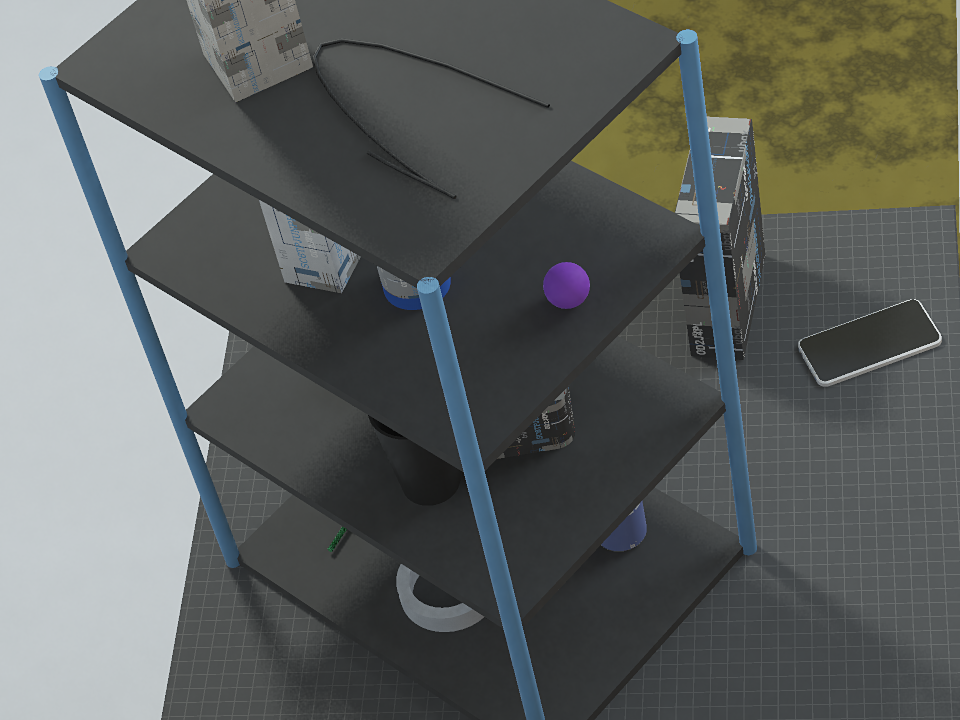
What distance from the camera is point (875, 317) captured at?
2.774 metres

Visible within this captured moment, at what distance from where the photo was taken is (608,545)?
2614mm

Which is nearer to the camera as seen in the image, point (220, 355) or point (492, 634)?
point (492, 634)

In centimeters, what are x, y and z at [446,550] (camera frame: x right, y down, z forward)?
(-3.1, 17.4, 236.7)

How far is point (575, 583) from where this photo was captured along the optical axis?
2.605 m

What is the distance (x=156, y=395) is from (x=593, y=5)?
6.412 feet

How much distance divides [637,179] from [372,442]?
77.3 centimetres

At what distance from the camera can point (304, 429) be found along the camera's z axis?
8.153ft

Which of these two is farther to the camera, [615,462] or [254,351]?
[254,351]

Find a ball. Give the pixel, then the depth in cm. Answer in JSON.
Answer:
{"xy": [566, 285], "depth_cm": 219.6}

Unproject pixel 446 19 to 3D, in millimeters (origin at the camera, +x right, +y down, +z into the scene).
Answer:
(-28, -281, 2140)

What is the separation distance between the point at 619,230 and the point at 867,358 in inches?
21.94

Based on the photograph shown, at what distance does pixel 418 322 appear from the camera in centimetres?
224.1

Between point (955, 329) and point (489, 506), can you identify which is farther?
point (955, 329)

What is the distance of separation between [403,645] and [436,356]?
0.649m

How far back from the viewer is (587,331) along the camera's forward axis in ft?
7.235

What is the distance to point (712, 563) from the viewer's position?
259.5cm

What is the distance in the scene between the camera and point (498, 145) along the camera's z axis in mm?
2037
